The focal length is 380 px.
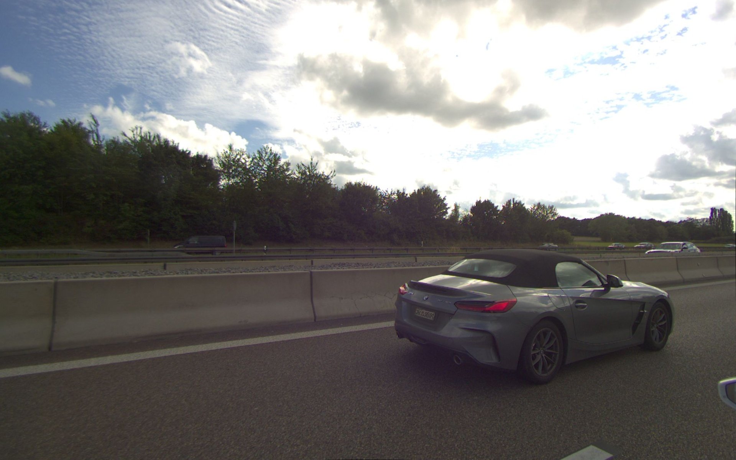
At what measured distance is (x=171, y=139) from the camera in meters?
48.4

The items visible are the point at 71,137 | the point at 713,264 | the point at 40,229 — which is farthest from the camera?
the point at 71,137

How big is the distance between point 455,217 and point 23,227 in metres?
58.1

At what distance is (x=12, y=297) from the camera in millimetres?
4613

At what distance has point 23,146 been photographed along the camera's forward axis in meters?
38.2

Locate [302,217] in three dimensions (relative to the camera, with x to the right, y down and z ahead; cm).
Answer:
(-931, -201, 5145)

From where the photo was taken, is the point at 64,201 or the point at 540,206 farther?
the point at 540,206

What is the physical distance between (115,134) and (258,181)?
15.4 m

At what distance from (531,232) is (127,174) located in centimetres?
6864

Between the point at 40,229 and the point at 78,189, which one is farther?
the point at 78,189

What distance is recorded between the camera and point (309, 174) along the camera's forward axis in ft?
170

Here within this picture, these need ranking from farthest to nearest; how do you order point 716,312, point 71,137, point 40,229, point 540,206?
point 540,206
point 71,137
point 40,229
point 716,312

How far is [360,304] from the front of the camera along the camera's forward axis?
2.96m

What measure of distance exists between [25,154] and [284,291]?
43.8 metres

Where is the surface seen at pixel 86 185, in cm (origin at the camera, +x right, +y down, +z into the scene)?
(-3136, -496, 4154)

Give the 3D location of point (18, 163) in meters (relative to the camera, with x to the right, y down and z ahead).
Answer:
(-35.67, -6.71, 38.27)

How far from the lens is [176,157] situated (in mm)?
44904

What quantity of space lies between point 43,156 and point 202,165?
1532 centimetres

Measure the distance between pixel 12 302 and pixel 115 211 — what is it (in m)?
42.2

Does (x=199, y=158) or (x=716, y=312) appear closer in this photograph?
(x=716, y=312)

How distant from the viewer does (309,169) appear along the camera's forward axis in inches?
2056

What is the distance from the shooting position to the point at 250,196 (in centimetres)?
5013

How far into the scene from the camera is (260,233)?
47781 millimetres
